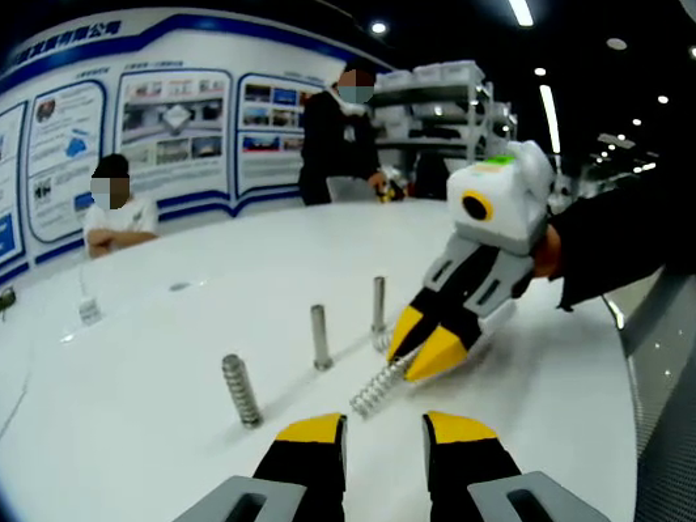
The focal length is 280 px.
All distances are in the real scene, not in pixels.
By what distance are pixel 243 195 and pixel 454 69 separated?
7.045 ft

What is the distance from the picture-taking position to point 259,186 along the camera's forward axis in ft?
7.51

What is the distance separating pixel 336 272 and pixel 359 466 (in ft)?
1.09

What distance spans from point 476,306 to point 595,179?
6.59m

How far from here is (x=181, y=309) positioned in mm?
331

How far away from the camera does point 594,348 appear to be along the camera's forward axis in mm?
208

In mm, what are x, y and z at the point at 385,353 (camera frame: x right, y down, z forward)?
(34, 86, 245)

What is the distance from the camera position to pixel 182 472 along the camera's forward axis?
116mm

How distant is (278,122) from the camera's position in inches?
88.07

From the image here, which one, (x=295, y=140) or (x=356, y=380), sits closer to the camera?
(x=356, y=380)

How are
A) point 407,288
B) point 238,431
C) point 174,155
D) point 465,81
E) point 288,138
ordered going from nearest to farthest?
1. point 238,431
2. point 407,288
3. point 174,155
4. point 465,81
5. point 288,138

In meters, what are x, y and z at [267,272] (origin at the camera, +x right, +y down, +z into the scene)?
(-0.137, 0.018, 0.458)

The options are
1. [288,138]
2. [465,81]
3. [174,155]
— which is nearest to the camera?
[174,155]

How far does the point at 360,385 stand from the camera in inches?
8.14

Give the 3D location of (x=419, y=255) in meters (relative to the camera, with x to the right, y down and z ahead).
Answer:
(0.140, -0.011, 0.534)

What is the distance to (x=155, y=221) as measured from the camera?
1229mm

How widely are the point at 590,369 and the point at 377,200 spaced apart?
139.0 centimetres

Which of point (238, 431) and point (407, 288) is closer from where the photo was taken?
point (238, 431)

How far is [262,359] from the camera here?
239 millimetres

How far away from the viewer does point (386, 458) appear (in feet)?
0.46

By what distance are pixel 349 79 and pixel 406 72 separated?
1.48 metres

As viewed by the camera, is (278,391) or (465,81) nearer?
(278,391)

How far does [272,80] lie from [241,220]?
1.82 meters
